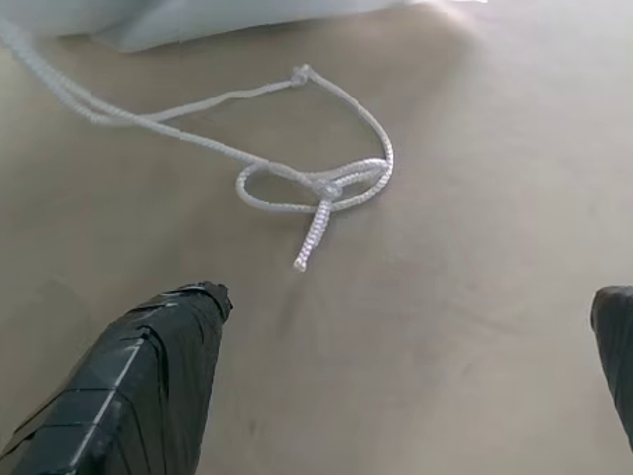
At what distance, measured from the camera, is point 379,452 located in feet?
0.43

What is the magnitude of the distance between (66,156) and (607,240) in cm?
17.7

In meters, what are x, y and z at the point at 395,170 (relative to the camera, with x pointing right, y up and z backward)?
(0.027, 0.023, -0.185)

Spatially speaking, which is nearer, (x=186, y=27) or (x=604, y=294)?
(x=604, y=294)

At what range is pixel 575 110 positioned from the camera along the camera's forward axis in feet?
0.68

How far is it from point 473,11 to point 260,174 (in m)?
0.13

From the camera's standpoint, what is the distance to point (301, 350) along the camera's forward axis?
0.15 m

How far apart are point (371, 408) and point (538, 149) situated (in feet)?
0.38

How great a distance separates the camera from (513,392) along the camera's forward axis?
139mm

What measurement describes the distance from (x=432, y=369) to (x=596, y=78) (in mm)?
151

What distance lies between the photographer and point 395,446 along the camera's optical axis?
0.13 meters

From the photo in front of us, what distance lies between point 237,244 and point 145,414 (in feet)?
0.33

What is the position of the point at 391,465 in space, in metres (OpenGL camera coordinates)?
(0.018, -0.054, -0.127)

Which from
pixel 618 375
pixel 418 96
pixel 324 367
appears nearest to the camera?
pixel 618 375

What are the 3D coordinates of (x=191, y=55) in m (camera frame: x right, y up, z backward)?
(-0.047, 0.070, -0.215)

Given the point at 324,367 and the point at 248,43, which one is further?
the point at 248,43

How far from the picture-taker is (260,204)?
0.17 metres

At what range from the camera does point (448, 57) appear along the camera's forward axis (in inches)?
8.73

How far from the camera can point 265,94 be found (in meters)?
0.20

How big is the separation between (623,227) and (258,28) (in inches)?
6.23

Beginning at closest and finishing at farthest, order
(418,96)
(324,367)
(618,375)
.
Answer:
(618,375) < (324,367) < (418,96)

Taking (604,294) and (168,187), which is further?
(168,187)

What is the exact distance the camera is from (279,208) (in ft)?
0.57
